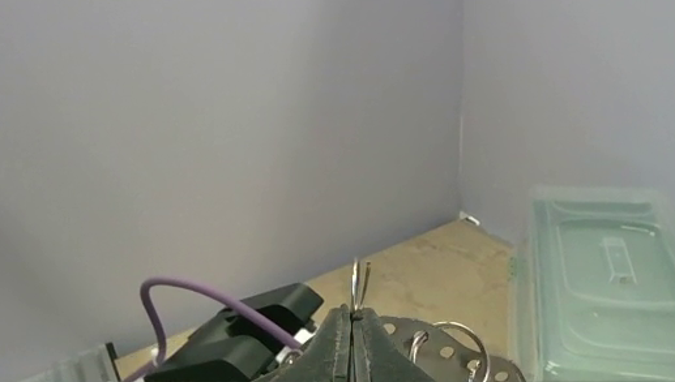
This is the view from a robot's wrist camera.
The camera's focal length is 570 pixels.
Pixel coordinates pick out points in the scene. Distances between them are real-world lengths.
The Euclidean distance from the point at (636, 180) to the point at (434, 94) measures 16 inches.
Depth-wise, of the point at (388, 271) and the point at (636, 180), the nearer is the point at (636, 180).
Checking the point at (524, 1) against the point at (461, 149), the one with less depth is the point at (524, 1).
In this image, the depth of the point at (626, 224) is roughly 28 inches.
